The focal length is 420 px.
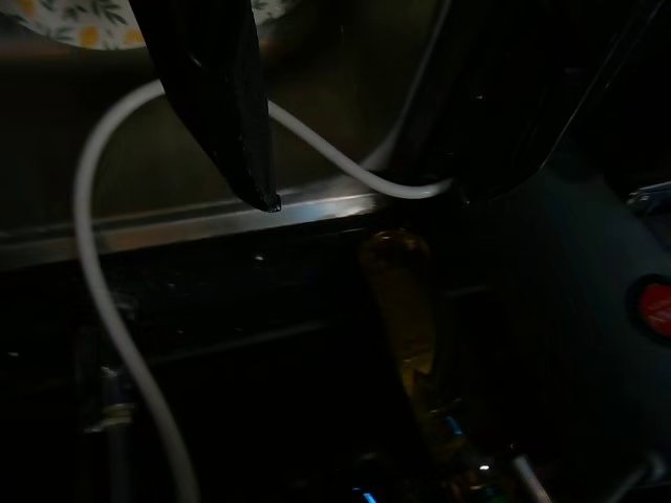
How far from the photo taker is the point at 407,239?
0.392 metres

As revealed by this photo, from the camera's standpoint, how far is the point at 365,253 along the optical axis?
1.273ft

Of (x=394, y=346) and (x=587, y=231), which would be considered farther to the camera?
(x=394, y=346)

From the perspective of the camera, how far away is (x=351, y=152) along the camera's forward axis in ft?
1.080

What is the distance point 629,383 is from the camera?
226 millimetres

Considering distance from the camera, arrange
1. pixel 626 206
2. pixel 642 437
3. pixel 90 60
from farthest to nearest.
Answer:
pixel 90 60 > pixel 626 206 > pixel 642 437

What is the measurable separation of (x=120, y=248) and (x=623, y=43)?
13.12 inches

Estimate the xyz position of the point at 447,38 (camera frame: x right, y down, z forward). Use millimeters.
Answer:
(65, -126, 238)

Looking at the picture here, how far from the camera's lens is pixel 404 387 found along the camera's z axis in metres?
0.340

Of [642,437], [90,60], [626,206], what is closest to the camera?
[642,437]

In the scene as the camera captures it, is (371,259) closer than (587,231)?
No

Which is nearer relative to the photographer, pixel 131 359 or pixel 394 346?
pixel 131 359

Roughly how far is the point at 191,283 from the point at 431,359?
22.2cm

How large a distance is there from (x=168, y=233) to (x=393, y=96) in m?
0.200

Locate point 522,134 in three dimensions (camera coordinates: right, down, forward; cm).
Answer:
(3.5, -2.3, 7.7)

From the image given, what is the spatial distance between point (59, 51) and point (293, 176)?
0.213 metres

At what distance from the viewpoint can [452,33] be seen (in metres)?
0.233

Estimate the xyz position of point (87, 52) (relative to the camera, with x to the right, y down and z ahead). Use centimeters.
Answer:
(-20.2, -16.8, 33.9)

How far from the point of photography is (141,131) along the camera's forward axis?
1.086 feet

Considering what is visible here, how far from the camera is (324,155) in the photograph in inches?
12.78

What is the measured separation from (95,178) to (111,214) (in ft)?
0.101

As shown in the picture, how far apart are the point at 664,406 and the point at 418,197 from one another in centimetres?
20.0

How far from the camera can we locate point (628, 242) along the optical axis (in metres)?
0.261
